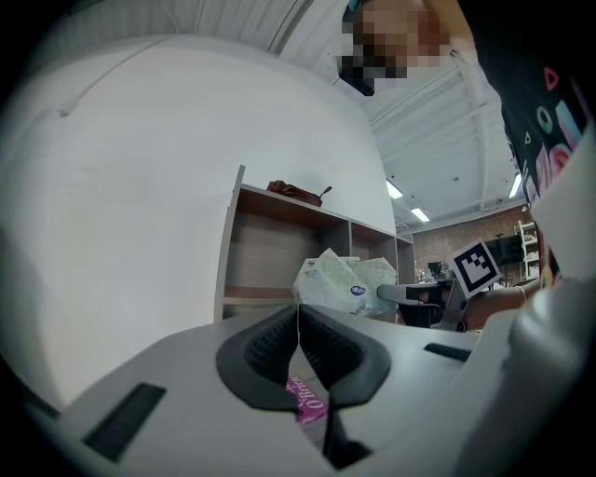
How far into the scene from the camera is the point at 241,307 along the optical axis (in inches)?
13.16

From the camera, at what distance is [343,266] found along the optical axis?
0.21m

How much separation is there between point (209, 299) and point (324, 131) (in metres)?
0.89

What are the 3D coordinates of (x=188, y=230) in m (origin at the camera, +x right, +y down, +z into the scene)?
(-0.275, -0.018, 0.305)

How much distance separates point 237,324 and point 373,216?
0.81 meters

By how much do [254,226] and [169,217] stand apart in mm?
231

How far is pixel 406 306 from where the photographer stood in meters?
0.20

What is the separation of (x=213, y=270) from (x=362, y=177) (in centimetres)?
85.0

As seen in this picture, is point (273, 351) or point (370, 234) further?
point (370, 234)

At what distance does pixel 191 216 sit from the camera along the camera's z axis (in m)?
0.31

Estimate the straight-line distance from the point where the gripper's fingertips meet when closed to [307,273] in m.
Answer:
0.08

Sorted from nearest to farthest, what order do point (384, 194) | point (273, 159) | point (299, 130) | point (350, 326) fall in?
1. point (350, 326)
2. point (273, 159)
3. point (299, 130)
4. point (384, 194)

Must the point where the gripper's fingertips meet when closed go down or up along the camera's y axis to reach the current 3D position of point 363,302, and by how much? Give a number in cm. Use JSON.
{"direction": "down", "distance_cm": 4.9}

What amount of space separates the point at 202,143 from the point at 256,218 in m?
0.31

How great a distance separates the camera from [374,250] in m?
0.62

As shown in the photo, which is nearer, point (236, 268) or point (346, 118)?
point (236, 268)

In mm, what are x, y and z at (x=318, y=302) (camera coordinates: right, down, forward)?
(30, 88, 180)

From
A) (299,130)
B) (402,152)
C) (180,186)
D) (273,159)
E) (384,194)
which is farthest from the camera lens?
(402,152)

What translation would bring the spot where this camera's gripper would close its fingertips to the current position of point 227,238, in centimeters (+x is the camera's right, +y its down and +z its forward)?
(-13.0, -5.1, 12.3)

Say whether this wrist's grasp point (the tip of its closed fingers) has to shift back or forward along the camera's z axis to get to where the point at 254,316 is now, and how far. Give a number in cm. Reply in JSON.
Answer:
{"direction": "back", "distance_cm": 2.6}

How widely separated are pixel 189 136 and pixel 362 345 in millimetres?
599

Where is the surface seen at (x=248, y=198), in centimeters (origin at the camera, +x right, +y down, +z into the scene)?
(-11.0, -8.7, 30.0)

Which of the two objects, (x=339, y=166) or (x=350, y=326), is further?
(x=339, y=166)

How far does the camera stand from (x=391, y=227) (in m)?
0.82

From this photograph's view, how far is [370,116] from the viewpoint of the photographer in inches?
52.21

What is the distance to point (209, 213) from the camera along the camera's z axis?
33.6 cm

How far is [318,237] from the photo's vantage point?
50.1 centimetres
